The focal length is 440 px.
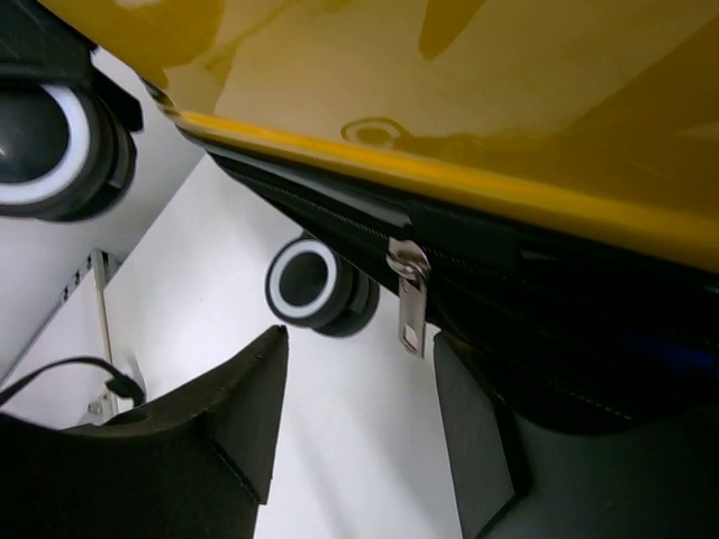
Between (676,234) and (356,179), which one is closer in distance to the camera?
(676,234)

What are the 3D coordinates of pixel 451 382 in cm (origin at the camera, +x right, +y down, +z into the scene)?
(2.3, 3.0, 12.2)

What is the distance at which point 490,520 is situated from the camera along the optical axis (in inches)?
3.36

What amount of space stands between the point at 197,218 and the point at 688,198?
43.8 centimetres

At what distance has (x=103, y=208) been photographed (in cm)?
15.7

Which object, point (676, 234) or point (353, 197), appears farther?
point (353, 197)

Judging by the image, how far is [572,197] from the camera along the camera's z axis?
2.95 inches

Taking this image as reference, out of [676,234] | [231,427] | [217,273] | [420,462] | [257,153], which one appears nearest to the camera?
[676,234]

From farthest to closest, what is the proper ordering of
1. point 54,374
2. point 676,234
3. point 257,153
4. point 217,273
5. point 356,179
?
point 54,374, point 217,273, point 257,153, point 356,179, point 676,234

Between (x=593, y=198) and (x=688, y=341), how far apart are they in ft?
0.10

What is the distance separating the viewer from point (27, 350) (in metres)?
0.60

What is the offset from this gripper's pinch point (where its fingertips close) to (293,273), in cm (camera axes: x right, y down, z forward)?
(-4.0, -2.2, 10.6)

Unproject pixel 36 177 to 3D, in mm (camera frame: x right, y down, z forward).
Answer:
(-103, -30, 136)

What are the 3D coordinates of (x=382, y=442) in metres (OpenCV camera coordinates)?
(0.008, 0.091, 0.239)

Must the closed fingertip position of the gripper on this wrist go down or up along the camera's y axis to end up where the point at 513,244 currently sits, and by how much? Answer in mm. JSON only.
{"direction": "up", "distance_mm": 28}

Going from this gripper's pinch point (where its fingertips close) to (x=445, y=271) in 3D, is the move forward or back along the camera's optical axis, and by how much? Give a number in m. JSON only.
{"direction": "back", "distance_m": 0.036}

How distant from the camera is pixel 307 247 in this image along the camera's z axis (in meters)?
0.25

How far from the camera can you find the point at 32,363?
0.57 metres

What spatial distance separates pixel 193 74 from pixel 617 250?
122 millimetres

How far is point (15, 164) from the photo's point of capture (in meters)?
0.13

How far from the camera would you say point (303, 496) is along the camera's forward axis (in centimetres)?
25.7

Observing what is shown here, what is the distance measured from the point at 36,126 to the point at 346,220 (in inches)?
3.93

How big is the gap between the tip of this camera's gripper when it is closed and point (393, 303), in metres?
0.12

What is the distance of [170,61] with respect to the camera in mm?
129

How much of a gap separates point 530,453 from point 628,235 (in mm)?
38

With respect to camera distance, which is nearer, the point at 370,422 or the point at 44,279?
the point at 370,422

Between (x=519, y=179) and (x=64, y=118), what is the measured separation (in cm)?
13.9
